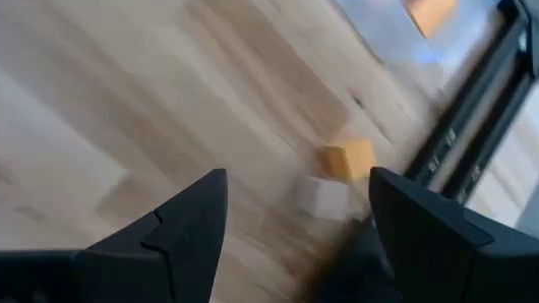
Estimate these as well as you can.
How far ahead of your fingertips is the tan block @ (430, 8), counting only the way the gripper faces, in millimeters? Roughly 240 mm.
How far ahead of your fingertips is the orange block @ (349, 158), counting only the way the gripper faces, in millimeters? Roughly 158 mm.
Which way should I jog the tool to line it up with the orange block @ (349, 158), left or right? right
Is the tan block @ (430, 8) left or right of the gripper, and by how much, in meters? Around 0.144 m right.
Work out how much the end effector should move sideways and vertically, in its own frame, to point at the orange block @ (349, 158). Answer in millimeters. It's 57 mm right and 69 mm down.
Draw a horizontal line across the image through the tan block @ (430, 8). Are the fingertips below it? Yes.
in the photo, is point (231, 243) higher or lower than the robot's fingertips Point (231, 243) is lower in the photo.
